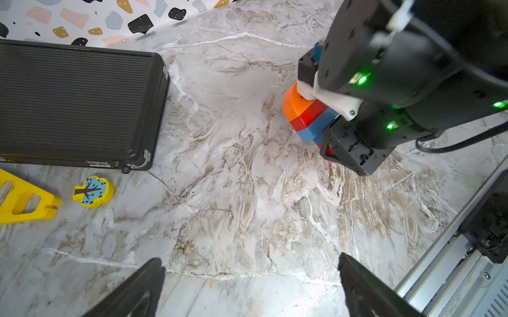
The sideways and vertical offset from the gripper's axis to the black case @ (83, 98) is 278 millimeters left and 47 millimeters up.
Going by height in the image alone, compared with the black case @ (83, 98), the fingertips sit lower.
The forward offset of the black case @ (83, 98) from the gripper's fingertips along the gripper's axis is 249 millimeters.
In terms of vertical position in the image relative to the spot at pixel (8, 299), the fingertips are further up.
